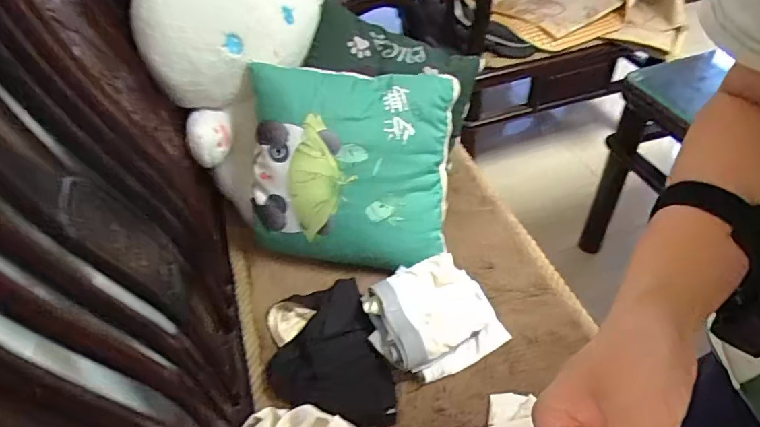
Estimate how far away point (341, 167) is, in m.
0.783
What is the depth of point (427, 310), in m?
0.709
